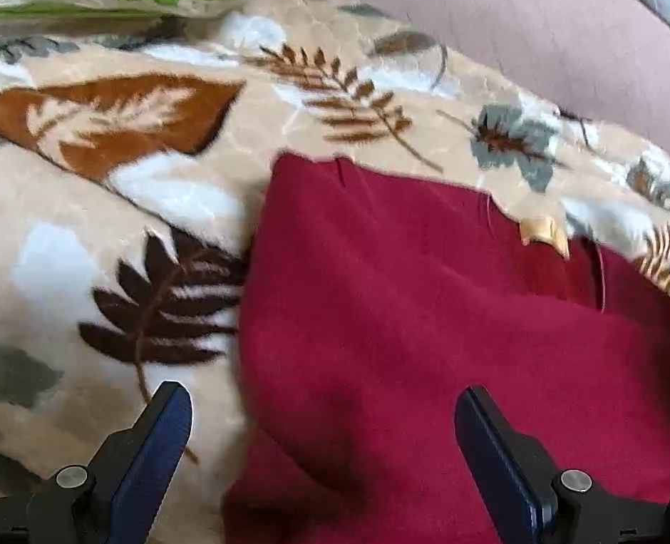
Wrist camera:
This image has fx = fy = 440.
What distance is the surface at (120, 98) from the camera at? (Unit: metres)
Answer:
0.233 metres.
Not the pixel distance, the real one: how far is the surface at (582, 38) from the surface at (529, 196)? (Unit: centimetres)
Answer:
23.8 centimetres.
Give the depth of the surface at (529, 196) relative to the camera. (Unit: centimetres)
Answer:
30.5 centimetres.
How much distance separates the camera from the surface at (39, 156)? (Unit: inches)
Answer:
7.5 inches.
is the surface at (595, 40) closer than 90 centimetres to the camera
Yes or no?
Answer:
Yes.
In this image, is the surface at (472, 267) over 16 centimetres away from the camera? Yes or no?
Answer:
Yes.
